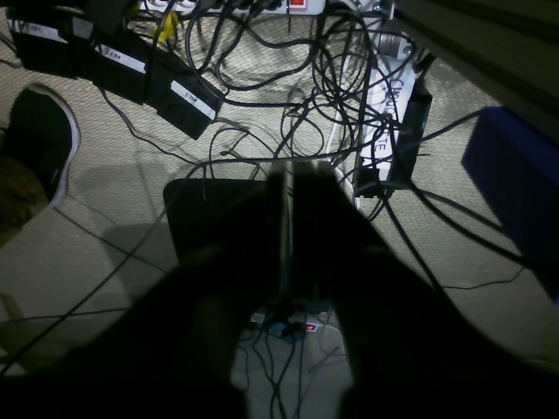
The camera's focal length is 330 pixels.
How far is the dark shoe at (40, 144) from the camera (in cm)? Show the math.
True size ≈ 15.6 cm
Edge pixels: (5, 135), (74, 153)
Apparent size = sqrt((74 - 5)^2 + (153 - 135)^2) = 71 px
Distance from the camera = focal length * true size / apparent size = 330 * 15.6 / 71 = 72.5 cm
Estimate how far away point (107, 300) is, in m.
1.059
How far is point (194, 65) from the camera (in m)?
0.614
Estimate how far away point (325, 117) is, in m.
0.666
